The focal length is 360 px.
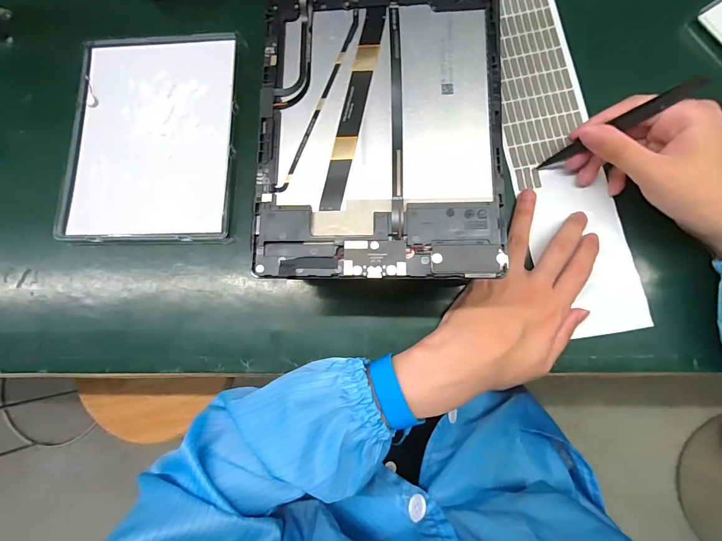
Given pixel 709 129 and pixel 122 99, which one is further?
pixel 122 99

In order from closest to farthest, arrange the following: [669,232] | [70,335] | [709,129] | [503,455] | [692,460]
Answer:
[709,129]
[669,232]
[70,335]
[503,455]
[692,460]

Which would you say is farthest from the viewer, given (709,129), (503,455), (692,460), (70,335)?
(692,460)

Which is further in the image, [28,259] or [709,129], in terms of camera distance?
[28,259]

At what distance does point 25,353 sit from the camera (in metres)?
0.338

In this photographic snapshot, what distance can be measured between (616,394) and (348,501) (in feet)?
3.229

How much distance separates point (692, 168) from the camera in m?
0.248

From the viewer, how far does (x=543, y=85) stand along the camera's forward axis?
0.331 meters

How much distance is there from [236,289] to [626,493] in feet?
3.905

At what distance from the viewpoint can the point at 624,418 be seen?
38.35 inches

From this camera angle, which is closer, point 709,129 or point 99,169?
point 709,129

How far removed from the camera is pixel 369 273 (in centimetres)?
20.5

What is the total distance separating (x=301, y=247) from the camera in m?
0.214

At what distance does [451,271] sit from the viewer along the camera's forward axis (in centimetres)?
20.0

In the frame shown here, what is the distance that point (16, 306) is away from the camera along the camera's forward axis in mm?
341

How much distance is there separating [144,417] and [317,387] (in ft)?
1.846

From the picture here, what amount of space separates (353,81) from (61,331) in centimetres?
34.3

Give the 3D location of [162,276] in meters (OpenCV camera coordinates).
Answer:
(-0.185, 0.006, 0.334)

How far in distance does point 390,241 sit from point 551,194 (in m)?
0.198

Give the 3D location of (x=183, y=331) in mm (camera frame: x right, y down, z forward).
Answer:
(-158, 55, 318)

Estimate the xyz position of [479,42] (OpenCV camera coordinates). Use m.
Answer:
(0.075, -0.144, 0.226)

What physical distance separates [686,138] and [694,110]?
0.020 m

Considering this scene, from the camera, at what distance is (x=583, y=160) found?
29.8 centimetres
